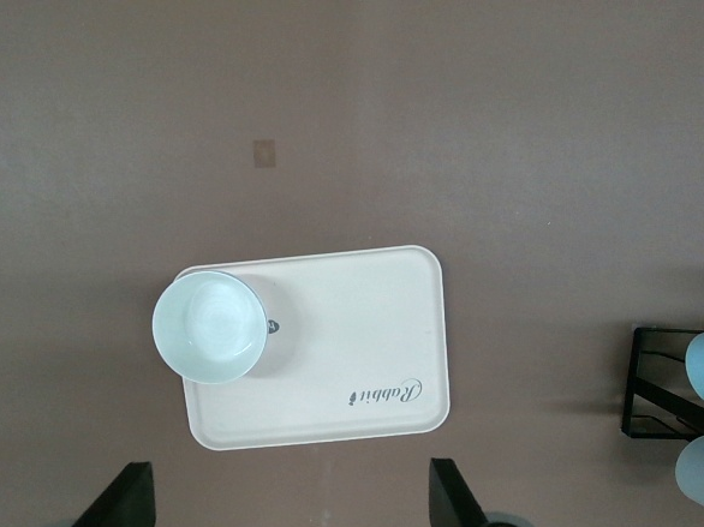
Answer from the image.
Looking at the image, is the cream tray located at 355,348 situated on the gripper's left or right? Answer: Right
50 centimetres forward along the gripper axis — would that still leave it short of the cream tray located at 355,348? Answer: Nope
